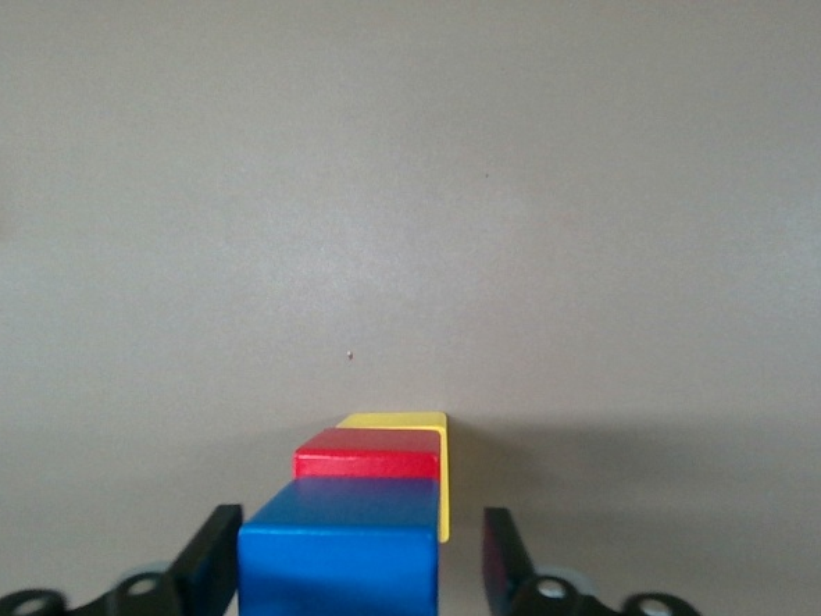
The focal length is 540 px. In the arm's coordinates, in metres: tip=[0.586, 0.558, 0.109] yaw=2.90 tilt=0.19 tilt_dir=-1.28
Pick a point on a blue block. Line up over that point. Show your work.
Blue block: at (338, 570)
Where the gripper would land: (368, 531)
Gap right in the image: about -0.001 m
Gap up in the image: about 0.002 m
Image right, in the arm's axes = (cos(yaw), sin(yaw)) = (cos(2.90), sin(2.90)) = (-0.971, 0.239)
Image up, in the arm's axes = (-sin(yaw), cos(yaw)) = (-0.239, -0.971)
Move = gap right * image right + gap up * image up = -0.001 * (-0.971, 0.239) + 0.002 * (-0.239, -0.971) = (0.000, -0.002) m
Goal = tip + move = (0.586, 0.558) + (0.000, -0.002) = (0.586, 0.556) m
Distance to move = sqrt(0.000^2 + (-0.002)^2) = 0.002 m
Already lined up (within 0.02 m)? 0.002 < 0.02, so yes
